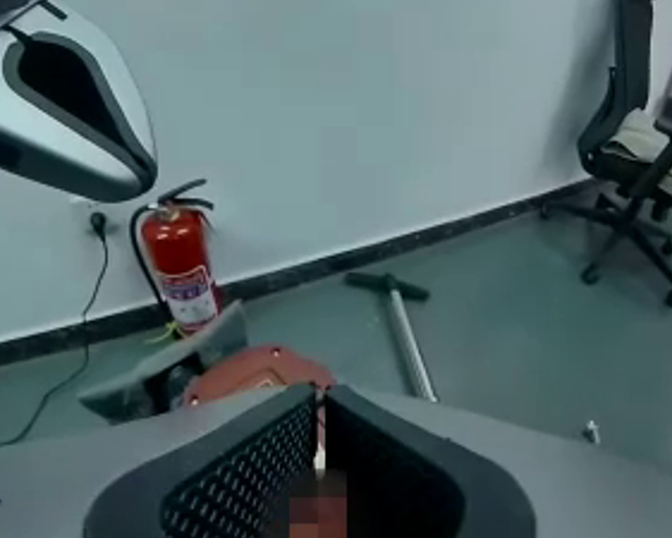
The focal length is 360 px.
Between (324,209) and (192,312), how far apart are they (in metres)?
0.436

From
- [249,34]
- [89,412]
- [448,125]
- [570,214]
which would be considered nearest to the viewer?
[249,34]

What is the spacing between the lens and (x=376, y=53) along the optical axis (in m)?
0.735

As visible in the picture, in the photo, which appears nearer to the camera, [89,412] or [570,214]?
[89,412]

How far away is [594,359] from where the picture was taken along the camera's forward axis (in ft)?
3.260

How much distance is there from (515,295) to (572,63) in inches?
33.70

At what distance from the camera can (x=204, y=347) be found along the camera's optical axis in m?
0.514

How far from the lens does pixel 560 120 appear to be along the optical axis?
1.206 metres

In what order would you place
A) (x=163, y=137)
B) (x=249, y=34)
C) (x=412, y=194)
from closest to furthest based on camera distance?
(x=249, y=34) → (x=163, y=137) → (x=412, y=194)

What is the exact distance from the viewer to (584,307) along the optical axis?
1145 millimetres

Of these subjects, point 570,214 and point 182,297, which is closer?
point 182,297

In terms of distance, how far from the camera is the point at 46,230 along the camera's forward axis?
66.1cm

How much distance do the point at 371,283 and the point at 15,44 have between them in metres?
1.081

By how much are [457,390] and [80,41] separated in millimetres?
1004

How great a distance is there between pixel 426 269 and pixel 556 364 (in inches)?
20.01

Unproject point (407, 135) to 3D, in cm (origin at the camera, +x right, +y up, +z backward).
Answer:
(20.0, 36.2, -93.4)

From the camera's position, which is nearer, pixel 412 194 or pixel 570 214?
pixel 412 194

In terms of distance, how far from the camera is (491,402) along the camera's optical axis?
2.954 ft

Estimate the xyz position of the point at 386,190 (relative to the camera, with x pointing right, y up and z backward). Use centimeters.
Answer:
(14.9, 22.9, -103.6)

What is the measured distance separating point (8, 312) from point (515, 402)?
4.347 feet

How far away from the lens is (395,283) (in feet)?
3.575

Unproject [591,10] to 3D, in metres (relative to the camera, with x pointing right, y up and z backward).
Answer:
(0.917, 0.859, -0.916)

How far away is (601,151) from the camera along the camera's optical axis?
1.067 m
